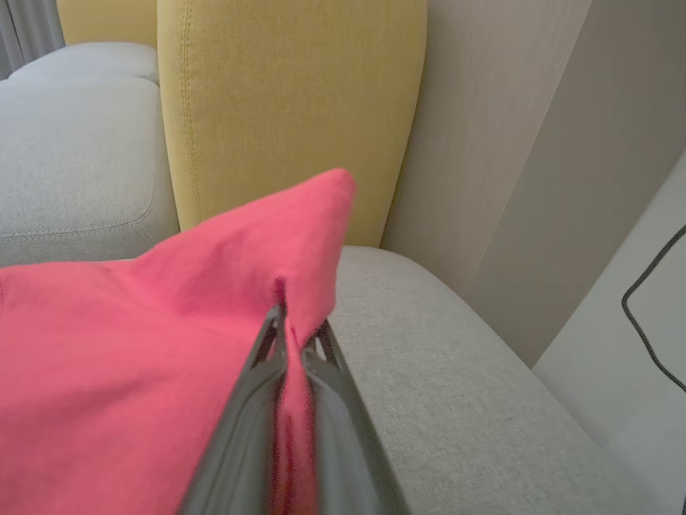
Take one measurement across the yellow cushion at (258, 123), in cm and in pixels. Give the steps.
Real span: about 30.1 cm
Edge pixels: (164, 123), (411, 123)
Span in pixels = 411 - 164 = 247 px
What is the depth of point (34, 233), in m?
0.453
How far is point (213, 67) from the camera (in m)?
0.355
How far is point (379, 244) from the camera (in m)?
0.572
